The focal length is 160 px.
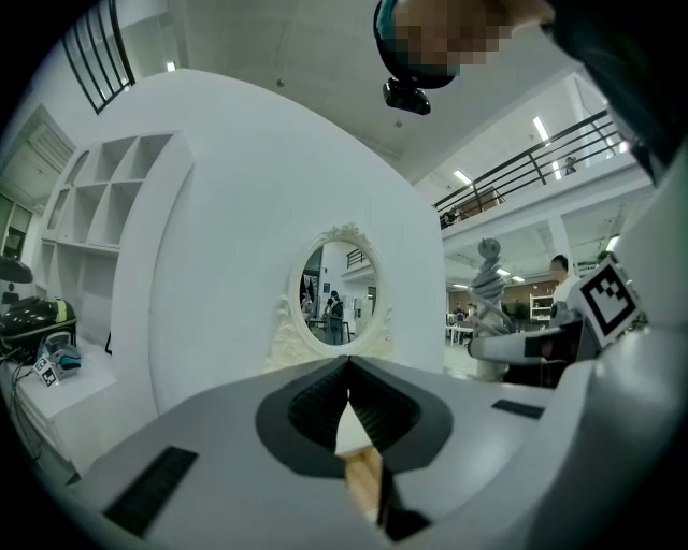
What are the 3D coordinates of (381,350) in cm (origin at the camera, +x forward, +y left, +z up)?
(84.5, -20.9, -42.4)

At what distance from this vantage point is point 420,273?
109.1 centimetres

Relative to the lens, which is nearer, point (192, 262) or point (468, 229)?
point (192, 262)

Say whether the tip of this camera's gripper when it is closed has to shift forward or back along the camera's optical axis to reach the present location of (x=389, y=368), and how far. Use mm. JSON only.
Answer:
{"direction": "back", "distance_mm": 24}

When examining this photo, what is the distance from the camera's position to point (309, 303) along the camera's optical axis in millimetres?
782

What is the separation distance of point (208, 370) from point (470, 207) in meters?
4.314

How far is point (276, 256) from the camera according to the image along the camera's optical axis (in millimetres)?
761

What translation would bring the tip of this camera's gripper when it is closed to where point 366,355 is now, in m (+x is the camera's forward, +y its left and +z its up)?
(0.696, -0.111, -0.373)

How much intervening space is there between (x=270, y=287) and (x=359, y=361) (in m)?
0.726

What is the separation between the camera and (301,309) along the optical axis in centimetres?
75.5

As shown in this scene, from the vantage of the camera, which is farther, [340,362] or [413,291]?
[413,291]

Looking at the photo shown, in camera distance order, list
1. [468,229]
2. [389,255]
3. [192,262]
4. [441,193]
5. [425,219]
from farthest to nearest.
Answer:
[441,193]
[468,229]
[425,219]
[389,255]
[192,262]

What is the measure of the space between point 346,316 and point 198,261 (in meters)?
0.799

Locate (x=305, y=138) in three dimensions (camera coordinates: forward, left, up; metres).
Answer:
(0.934, 0.270, 0.983)

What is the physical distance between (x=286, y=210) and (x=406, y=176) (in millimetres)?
5104

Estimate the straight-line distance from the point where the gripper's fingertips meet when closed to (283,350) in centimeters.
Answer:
68.0

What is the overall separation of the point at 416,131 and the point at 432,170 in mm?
1238

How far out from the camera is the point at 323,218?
87.8 centimetres

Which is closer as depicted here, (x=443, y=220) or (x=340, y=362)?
(x=340, y=362)

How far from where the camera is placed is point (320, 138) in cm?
98.1

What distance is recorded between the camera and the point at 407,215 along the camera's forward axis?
1153 mm

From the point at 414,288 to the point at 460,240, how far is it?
8.331 ft

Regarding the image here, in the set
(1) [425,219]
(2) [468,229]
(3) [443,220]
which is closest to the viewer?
(1) [425,219]

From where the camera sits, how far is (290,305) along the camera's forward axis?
706 millimetres

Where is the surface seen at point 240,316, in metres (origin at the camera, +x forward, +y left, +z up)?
(0.659, 0.476, -0.190)

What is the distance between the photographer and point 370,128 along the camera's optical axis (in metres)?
3.600

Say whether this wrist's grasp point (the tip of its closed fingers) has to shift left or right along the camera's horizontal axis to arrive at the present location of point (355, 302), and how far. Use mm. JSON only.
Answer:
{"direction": "right", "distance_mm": 56}
